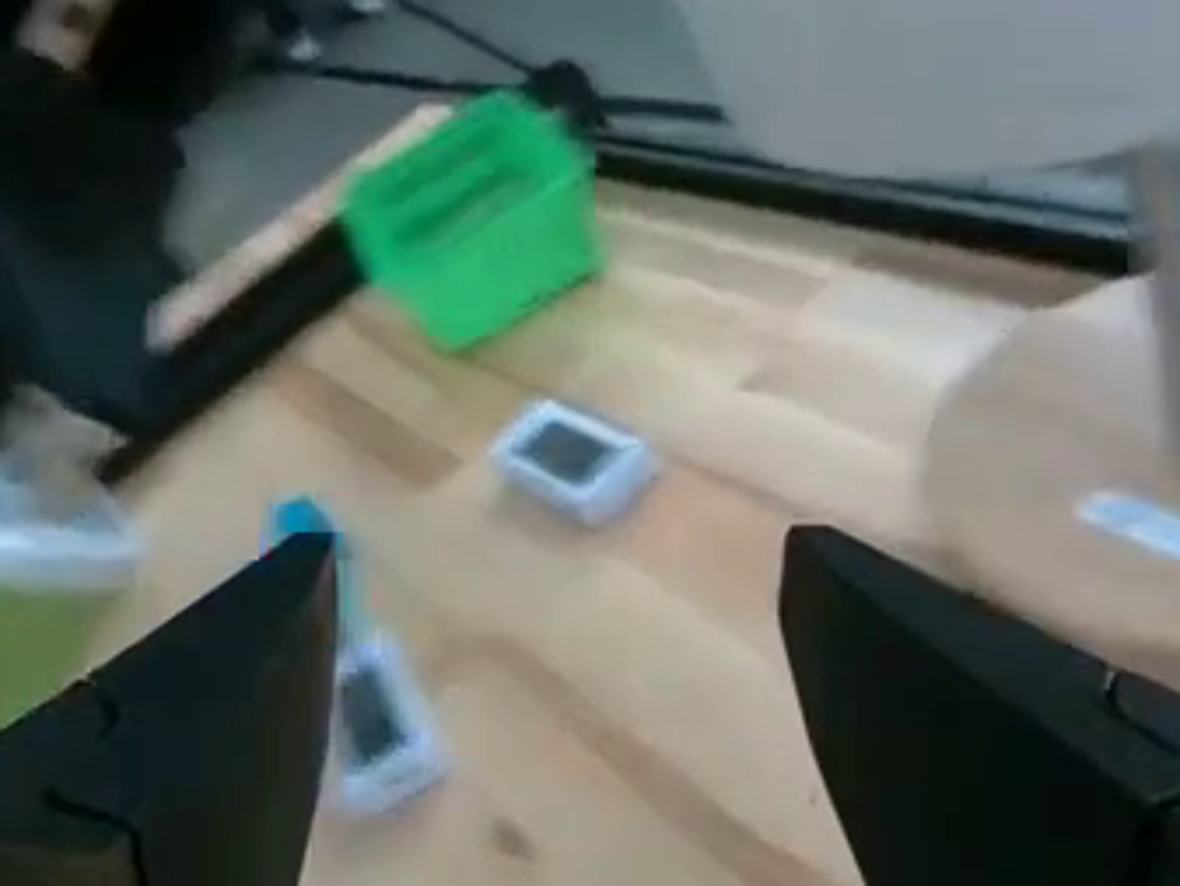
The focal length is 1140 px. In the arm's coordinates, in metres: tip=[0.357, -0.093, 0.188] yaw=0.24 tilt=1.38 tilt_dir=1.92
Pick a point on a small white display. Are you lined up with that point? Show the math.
Small white display: pixel (572, 460)
Spot straight below the gripper: below the image
Error right in the image ≈ -0.065 m
Error up in the image ≈ 0.271 m
Image right, in the arm's axes = (cos(yaw), sin(yaw)) = (cos(0.24), sin(0.24)) = (0.971, 0.238)
Image up, in the arm's axes = (-sin(yaw), cos(yaw)) = (-0.238, 0.971)
Move = error right × image right + error up × image up = -0.065 × (0.971, 0.238) + 0.271 × (-0.238, 0.971) = (-0.128, 0.248) m
New position = tip + move = (0.357, -0.093) + (-0.128, 0.248) = (0.229, 0.155) m
Distance to move = √((-0.128)² + 0.248²) = 0.279 m
Lined up (within 0.02 m)? 0.279 ≥ 0.02, so no
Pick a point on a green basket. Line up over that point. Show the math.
Green basket: pixel (456, 260)
Spot straight below the gripper: below the image
Error right in the image ≈ -0.096 m
Error up in the image ≈ 0.403 m
Image right, in the arm's axes = (cos(yaw), sin(yaw)) = (cos(0.24), sin(0.24)) = (0.971, 0.238)
Image up, in the arm's axes = (-sin(yaw), cos(yaw)) = (-0.238, 0.971)
Move = error right × image right + error up × image up = -0.096 × (0.971, 0.238) + 0.403 × (-0.238, 0.971) = (-0.189, 0.368) m
New position = tip + move = (0.357, -0.093) + (-0.189, 0.368) = (0.168, 0.275) m
Distance to move = √((-0.189)² + 0.368²) = 0.414 m
Lined up to begin with (within 0.02 m)? 0.414 ≥ 0.02, so no
